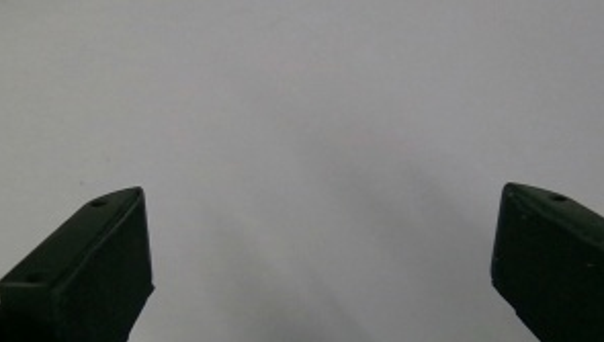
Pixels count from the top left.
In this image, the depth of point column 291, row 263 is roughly 15.8cm.
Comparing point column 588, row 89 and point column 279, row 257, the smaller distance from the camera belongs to point column 279, row 257.
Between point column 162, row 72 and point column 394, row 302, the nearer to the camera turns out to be point column 394, row 302.
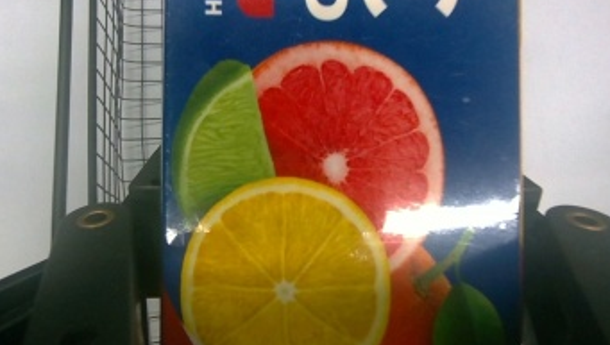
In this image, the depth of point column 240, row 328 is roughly 6.8cm.
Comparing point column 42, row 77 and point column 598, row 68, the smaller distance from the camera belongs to point column 42, row 77.
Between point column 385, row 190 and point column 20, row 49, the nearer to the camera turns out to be point column 385, row 190.
